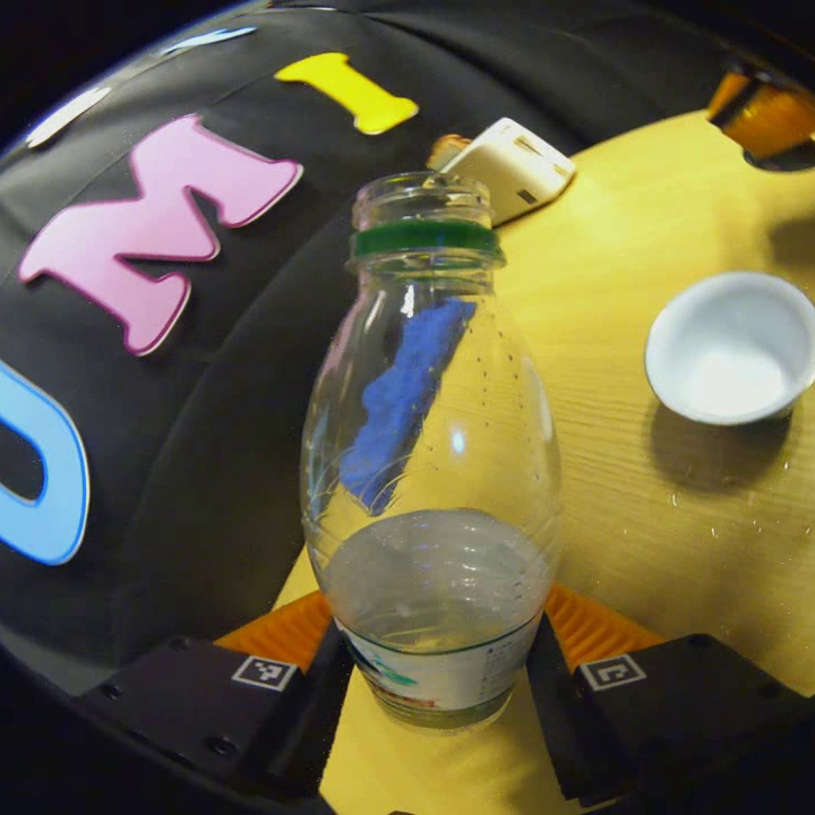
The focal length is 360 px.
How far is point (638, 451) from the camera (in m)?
0.180
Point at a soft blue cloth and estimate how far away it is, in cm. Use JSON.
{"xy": [397, 397], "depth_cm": 6.5}
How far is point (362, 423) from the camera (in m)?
0.067
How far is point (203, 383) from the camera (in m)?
0.380
